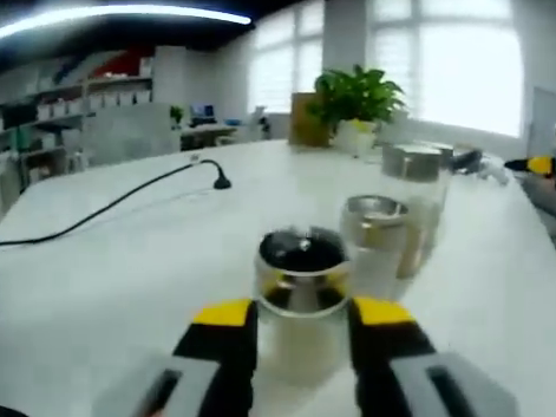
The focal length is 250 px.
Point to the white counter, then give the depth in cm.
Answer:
(109, 278), 20.5 cm

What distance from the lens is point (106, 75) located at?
3323 mm

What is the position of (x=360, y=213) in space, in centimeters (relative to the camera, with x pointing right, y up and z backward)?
(5.1, -0.3, -14.6)

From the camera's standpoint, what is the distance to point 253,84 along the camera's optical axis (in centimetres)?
394.1

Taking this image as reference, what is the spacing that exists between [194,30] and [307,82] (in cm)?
302.8

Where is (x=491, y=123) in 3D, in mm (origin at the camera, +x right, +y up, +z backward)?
(1901, 740, -1488)

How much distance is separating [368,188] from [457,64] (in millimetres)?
2242

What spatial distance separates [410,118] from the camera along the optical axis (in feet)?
7.008

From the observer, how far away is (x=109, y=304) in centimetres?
17.1

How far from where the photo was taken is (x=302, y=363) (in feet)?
0.394

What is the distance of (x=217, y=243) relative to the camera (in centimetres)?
28.4

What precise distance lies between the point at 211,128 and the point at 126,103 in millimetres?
2558

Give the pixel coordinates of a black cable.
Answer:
[97, 213]

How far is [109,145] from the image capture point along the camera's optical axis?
3.503ft

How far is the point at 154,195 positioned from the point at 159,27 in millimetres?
5268

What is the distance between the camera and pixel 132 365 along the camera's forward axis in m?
0.121

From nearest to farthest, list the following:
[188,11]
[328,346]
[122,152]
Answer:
1. [328,346]
2. [122,152]
3. [188,11]

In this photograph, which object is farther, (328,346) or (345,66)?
(345,66)

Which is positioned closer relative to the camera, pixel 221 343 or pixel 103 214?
pixel 221 343
